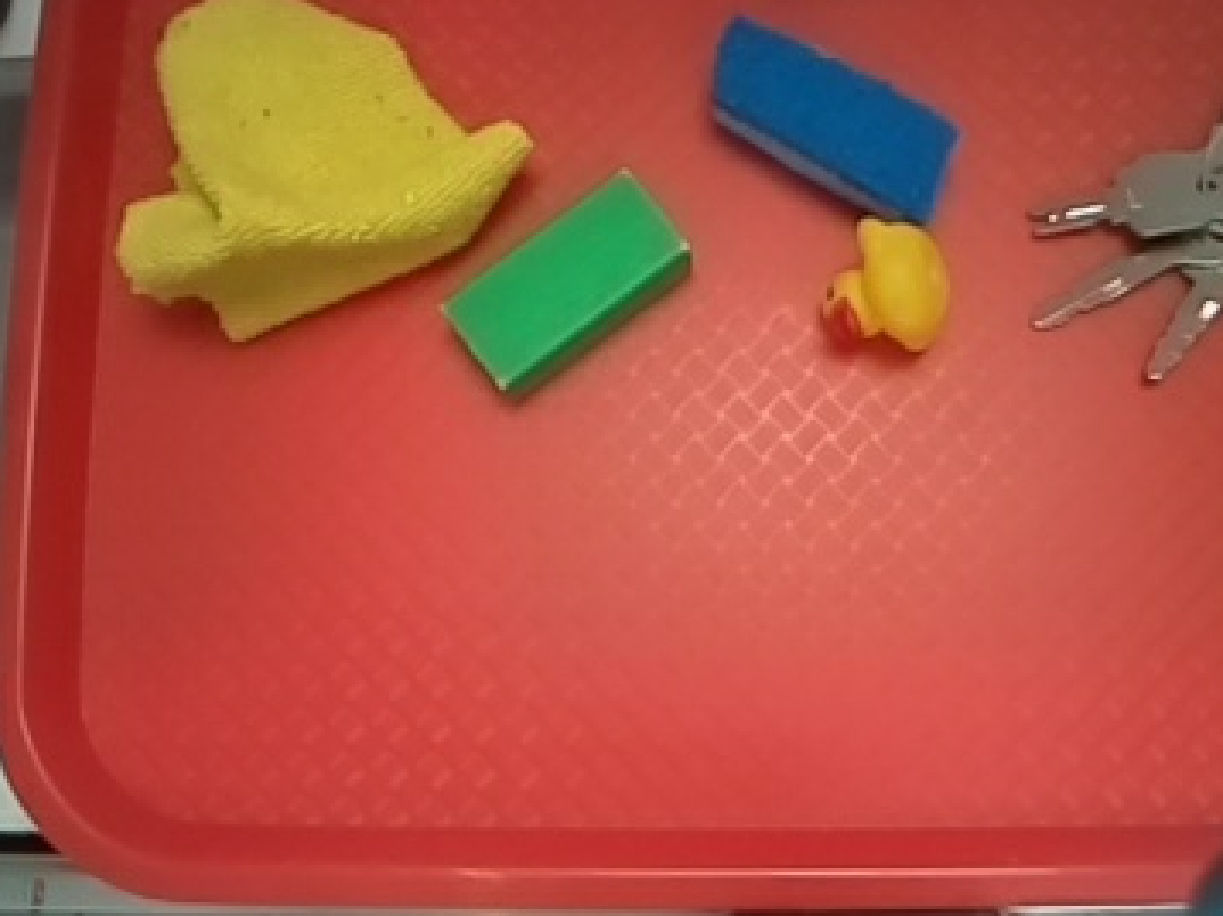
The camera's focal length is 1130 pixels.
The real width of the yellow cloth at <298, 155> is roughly 78 millimetres.
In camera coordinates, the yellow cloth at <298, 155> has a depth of 269 millimetres.
